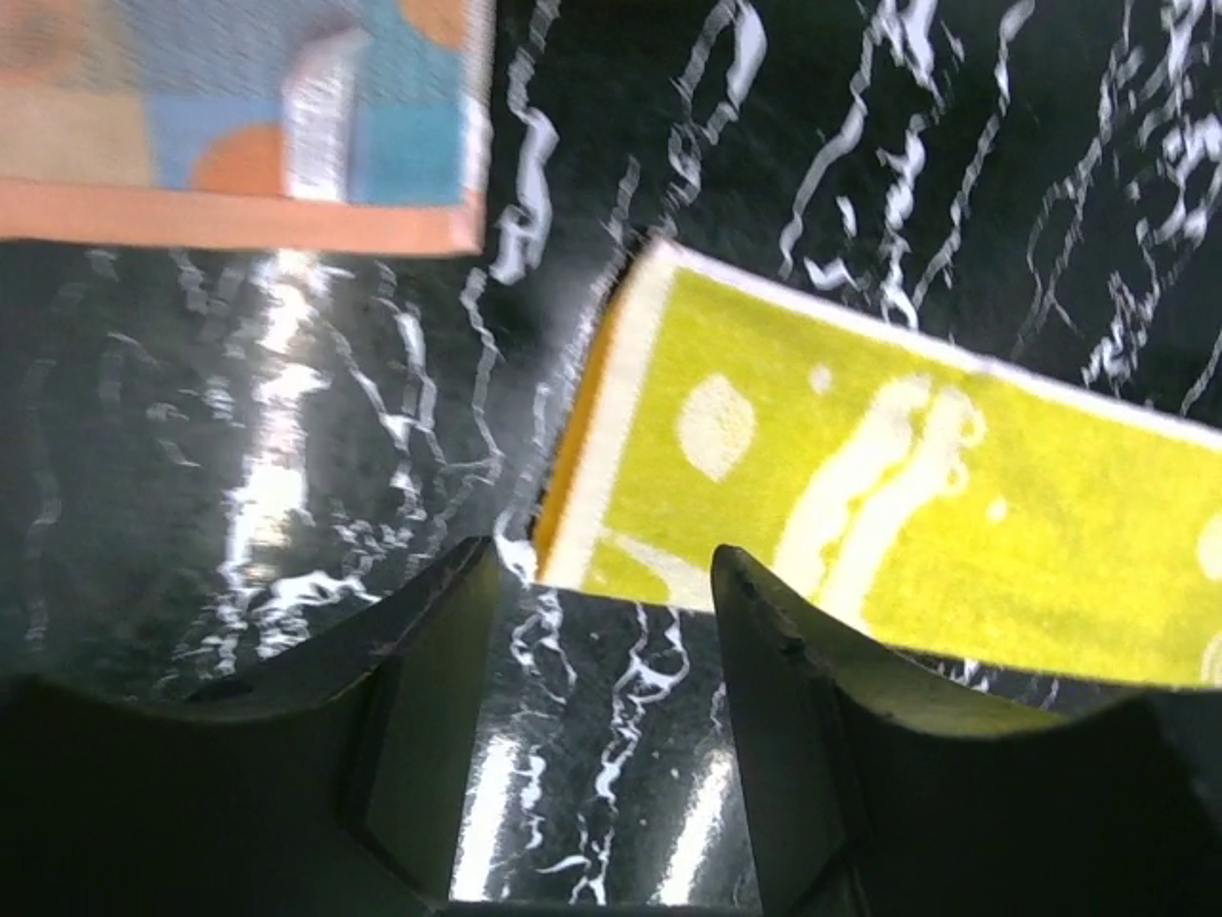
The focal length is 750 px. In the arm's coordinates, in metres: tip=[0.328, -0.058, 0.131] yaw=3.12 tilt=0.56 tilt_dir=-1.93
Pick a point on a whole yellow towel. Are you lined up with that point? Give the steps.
Whole yellow towel: pixel (974, 507)
Spot straight below the gripper: (538, 406)
Offset right in the picture: about 0.176 m
Offset up in the picture: about -0.047 m
Picture right, in the arm's axes = (cos(yaw), sin(yaw)) = (cos(3.12), sin(3.12)) = (-1.000, 0.022)
Picture up, in the arm's axes = (-sin(yaw), cos(yaw)) = (-0.022, -1.000)
Move = offset right * picture right + offset up * picture up = 0.176 * (-1.000, 0.022) + (-0.047) * (-0.022, -1.000) = (-0.175, 0.051) m
Goal = tip + move = (0.328, -0.058) + (-0.175, 0.051) = (0.153, -0.007) m
Length of the move = sqrt((-0.175)^2 + 0.051^2) = 0.182 m
Lined up (within 0.02 m)? 0.182 >= 0.02, so no
